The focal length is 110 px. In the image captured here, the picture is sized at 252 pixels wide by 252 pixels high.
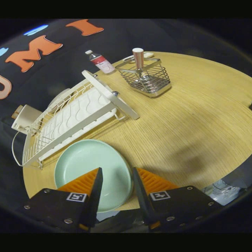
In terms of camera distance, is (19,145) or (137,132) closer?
(137,132)

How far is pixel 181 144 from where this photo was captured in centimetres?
16.1

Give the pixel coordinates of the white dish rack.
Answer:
(71,120)

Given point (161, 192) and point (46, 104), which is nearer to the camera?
point (161, 192)

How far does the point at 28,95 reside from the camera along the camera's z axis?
0.56 m

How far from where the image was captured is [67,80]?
0.63 metres

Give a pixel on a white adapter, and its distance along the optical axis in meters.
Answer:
(24, 118), 0.431 meters

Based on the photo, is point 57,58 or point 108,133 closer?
point 108,133

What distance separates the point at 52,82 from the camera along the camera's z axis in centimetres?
59.7

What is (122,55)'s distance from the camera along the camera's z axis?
64.3cm

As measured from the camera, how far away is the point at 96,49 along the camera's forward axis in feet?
1.78

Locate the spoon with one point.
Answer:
[138, 59]

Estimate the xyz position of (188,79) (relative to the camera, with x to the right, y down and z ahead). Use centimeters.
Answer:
(17.2, -14.2, 24.1)

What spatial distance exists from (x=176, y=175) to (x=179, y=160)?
0.03m

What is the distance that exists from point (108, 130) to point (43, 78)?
27.42 inches

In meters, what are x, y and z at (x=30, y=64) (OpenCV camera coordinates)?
(-0.593, -0.475, 0.406)

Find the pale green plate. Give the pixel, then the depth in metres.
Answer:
(85, 164), 0.214 metres

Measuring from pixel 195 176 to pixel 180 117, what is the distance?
121 millimetres

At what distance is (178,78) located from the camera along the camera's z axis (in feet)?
0.84

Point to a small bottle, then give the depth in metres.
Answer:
[102,62], 0.442 metres

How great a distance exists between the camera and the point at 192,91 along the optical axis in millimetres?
213

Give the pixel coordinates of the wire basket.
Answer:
(146, 78)

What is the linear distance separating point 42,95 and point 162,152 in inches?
33.70
